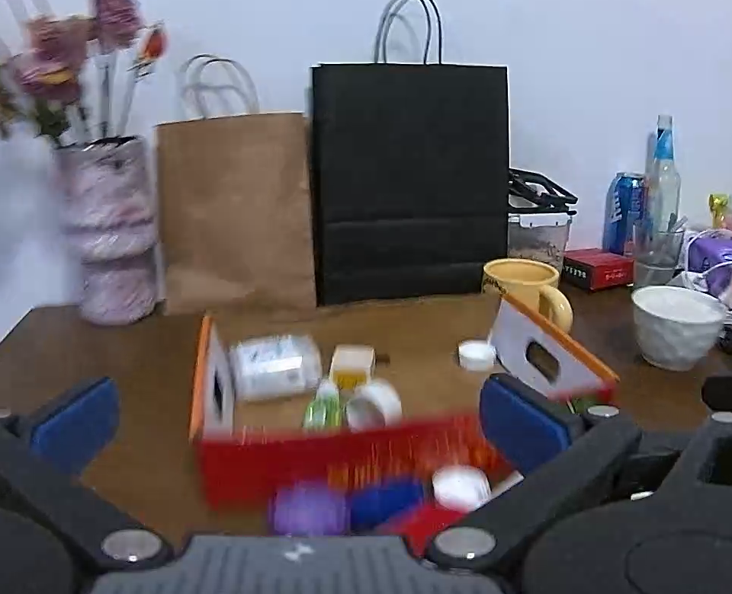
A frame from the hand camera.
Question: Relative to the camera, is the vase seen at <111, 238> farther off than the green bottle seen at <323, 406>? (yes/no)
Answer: yes

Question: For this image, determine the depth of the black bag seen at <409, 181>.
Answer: 28.3 in

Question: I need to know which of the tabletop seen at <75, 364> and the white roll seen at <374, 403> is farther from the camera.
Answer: the tabletop

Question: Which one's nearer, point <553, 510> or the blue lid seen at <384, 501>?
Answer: point <553, 510>

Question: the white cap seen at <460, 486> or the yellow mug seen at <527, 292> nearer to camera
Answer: the white cap

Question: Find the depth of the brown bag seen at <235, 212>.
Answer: 29.0 in

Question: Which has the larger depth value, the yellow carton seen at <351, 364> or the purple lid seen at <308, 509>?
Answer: the yellow carton

